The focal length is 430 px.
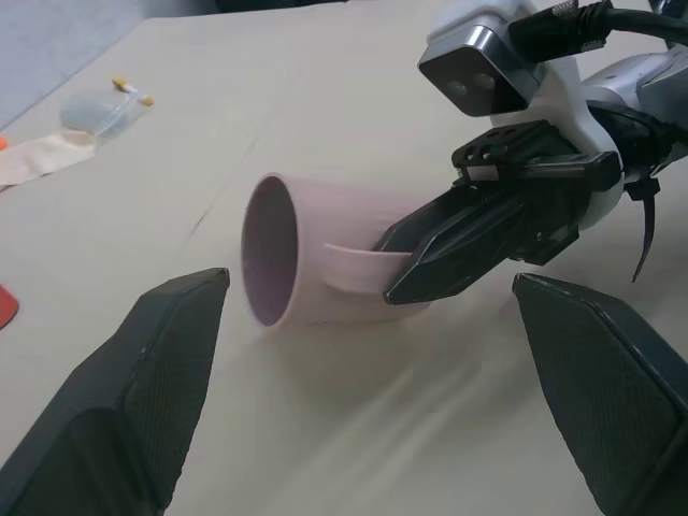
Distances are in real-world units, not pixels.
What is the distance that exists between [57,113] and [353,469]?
0.630 m

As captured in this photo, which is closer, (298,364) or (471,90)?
(471,90)

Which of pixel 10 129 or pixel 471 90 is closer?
pixel 471 90

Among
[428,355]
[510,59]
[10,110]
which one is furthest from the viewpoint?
[10,110]

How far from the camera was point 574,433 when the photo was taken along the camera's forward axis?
7.7 centimetres

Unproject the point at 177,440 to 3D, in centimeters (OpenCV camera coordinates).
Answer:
(-2.8, 3.1, 7.1)

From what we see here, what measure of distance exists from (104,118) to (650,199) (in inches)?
25.18

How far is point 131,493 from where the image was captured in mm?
61

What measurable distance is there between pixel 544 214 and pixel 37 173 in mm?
582

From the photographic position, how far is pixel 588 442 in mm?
73

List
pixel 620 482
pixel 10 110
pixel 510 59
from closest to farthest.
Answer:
pixel 620 482 → pixel 510 59 → pixel 10 110

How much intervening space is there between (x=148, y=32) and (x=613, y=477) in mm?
962

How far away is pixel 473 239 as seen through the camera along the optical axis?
6.51 inches

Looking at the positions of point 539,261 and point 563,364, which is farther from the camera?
point 539,261

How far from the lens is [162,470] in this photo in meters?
0.066

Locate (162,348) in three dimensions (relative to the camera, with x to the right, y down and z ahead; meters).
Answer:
(-0.028, 0.014, 0.066)

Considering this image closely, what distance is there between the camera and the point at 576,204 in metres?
0.176

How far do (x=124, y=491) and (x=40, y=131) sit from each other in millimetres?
661

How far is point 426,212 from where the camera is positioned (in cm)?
19.3

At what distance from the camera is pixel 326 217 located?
0.594ft

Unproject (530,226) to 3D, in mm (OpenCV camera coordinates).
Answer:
(78, -14, 176)

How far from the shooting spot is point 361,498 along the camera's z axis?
8.08 inches

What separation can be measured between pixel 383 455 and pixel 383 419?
0.019 meters
